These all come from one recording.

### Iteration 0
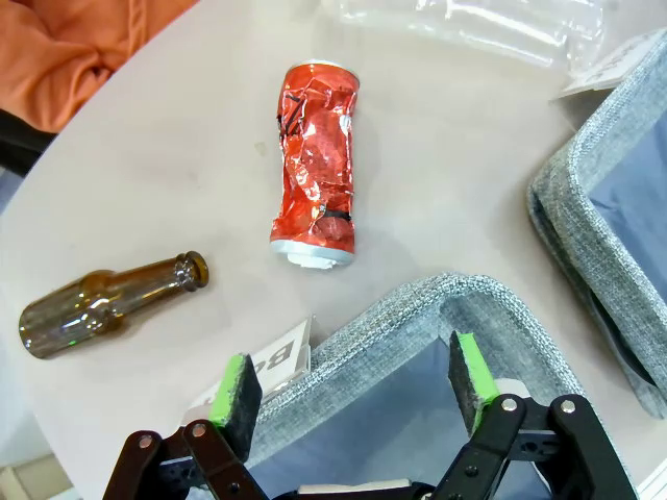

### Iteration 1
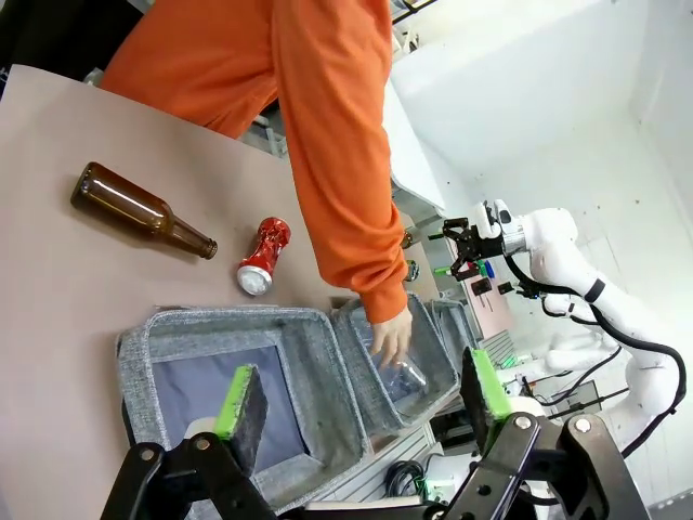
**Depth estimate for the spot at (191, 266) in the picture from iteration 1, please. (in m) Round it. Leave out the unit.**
0.48

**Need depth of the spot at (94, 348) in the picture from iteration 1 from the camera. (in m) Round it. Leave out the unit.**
0.33

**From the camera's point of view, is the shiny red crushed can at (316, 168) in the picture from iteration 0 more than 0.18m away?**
Yes.

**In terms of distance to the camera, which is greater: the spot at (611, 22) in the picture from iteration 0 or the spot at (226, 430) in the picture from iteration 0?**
spot at (611, 22) in the picture from iteration 0

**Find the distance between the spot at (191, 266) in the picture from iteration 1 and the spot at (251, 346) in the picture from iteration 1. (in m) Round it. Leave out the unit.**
0.13

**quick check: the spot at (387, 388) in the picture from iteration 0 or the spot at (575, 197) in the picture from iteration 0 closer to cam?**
spot at (575, 197) in the picture from iteration 0

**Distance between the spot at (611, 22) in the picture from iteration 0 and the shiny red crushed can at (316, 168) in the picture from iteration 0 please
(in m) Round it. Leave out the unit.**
0.32

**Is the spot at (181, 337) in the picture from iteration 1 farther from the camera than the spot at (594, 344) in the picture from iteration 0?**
Yes.

